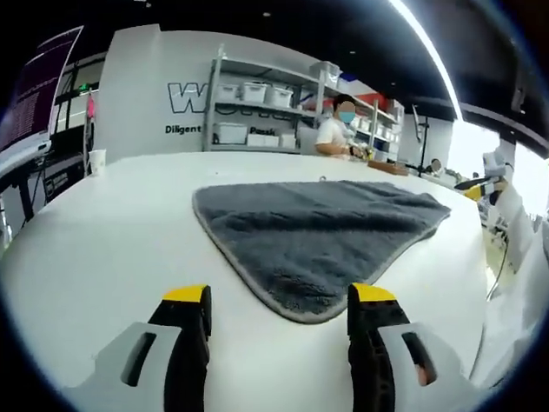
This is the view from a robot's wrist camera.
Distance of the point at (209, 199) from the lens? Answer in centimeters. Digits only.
28.8
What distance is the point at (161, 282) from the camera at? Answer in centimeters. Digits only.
12.1
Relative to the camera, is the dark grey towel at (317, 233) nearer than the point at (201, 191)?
yep
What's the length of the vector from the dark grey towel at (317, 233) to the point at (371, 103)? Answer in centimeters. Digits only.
509.8
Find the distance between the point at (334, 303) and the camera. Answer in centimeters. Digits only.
12.0
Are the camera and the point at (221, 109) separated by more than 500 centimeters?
nope
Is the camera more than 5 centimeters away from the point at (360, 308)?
yep
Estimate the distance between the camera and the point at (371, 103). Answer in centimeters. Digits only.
377.7
